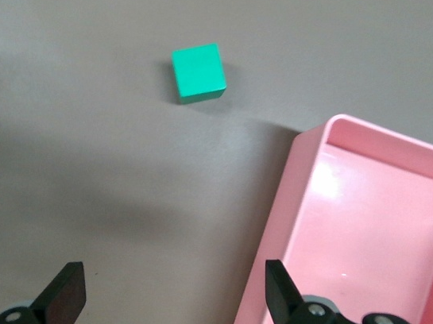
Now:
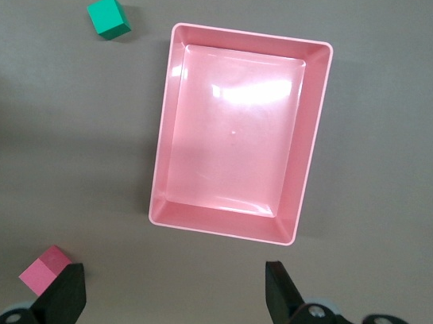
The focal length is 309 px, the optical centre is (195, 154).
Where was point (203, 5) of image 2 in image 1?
[331, 85]
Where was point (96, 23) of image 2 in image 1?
[182, 79]
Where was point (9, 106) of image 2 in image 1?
out of view
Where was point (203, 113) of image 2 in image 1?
[305, 239]
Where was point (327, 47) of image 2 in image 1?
out of view
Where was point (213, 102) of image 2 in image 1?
[322, 225]
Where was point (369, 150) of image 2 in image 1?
out of view
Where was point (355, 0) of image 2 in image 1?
out of view
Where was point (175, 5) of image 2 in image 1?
[292, 77]
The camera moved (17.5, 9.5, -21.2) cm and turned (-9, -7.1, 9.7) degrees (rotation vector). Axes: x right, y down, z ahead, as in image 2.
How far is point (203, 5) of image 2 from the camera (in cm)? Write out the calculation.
Same point in image 1: (331, 85)
Lens distortion: small
Corrected for the turn = (331, 85) rotated by (9, 7.1, -9.7) degrees = (369, -3)
Shift in x = 369 - 203 = 166 px
Pixels from centre = 369 - 195 = 174 px
Depth = (focal length * move right - pixels from centre * move ahead) / shift = (309 * 17.5 - 174 * (-21.2)) / 166 = (5407.5 - (-3688.8)) / 166 = 9096.3 / 166 = 54.8 cm
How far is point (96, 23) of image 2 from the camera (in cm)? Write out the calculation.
Same point in image 1: (182, 79)
Lens distortion: small
Corrected for the turn = (182, 79) rotated by (9, 7.1, -9.7) degrees = (203, 25)
Shift in x = 203 - 96 = 107 px
Pixels from centre = 203 - 195 = 8 px
Depth = (focal length * move right - pixels from centre * move ahead) / shift = (309 * 17.5 - 8 * (-21.2)) / 107 = (5407.5 - (-169.6)) / 107 = 5577.1 / 107 = 52.1 cm
